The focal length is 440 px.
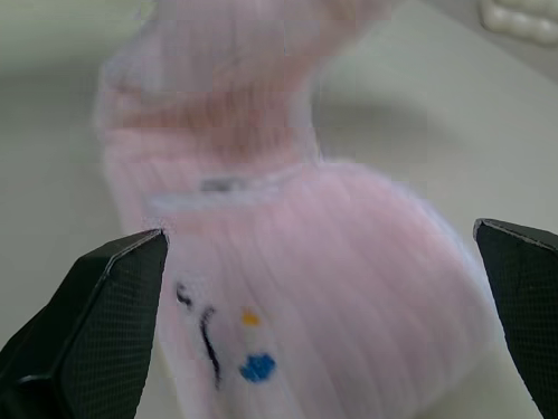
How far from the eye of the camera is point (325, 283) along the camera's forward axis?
0.552ft

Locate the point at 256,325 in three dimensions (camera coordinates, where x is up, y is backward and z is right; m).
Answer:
(-0.039, -0.148, -0.008)

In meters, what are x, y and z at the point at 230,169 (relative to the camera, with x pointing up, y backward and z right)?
(0.019, -0.215, -0.023)

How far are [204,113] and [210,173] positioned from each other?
0.030 metres

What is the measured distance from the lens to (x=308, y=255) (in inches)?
6.92

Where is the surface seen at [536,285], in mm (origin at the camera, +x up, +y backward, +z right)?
(-14, -79, 47)

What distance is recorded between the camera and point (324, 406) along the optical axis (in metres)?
0.137

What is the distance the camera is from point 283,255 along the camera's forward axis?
170 mm

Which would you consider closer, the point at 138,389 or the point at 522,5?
the point at 138,389

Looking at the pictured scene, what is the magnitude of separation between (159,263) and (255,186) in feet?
0.362

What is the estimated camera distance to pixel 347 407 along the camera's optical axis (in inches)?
5.41

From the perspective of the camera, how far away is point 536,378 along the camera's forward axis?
0.078 meters

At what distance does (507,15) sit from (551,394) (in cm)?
49.2

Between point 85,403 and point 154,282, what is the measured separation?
3.4 cm

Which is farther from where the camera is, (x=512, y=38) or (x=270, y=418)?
(x=512, y=38)

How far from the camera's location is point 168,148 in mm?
219

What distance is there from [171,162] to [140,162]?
15 mm

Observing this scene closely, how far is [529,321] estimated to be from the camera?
0.081 meters

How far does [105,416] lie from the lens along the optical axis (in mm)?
67

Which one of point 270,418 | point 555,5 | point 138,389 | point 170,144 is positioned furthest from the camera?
point 555,5

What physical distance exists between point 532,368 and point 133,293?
7.4cm

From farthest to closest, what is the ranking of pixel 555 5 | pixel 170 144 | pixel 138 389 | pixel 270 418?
pixel 555 5, pixel 170 144, pixel 270 418, pixel 138 389

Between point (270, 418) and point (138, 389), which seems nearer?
point (138, 389)
